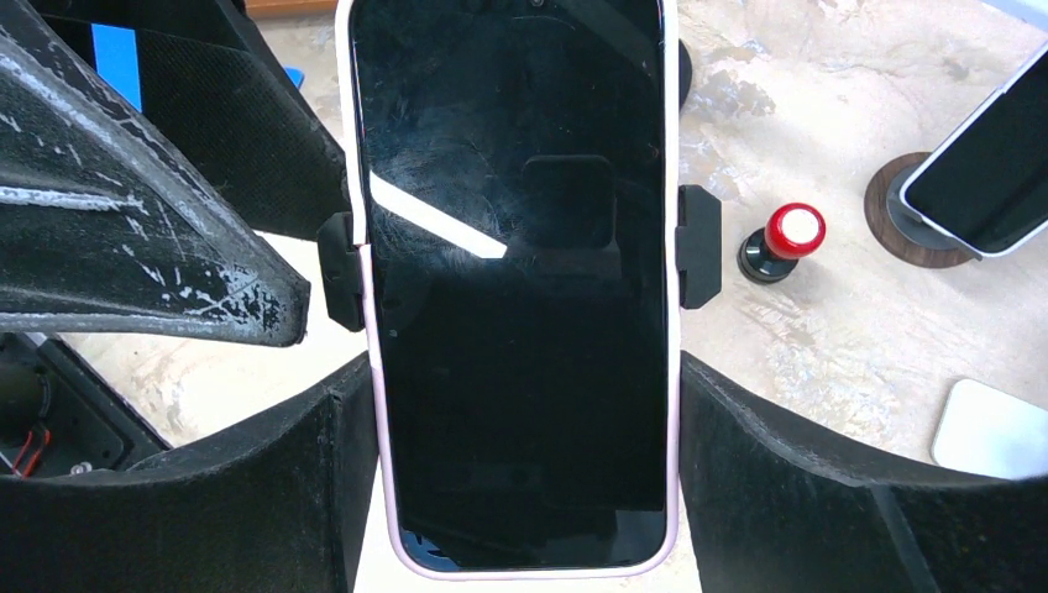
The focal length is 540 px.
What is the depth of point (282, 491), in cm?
8.2
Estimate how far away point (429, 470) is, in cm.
13.4
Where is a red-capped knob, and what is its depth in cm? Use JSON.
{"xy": [795, 231], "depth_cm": 34.2}
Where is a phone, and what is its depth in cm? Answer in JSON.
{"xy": [511, 93], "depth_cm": 11.9}
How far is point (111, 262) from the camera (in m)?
0.093
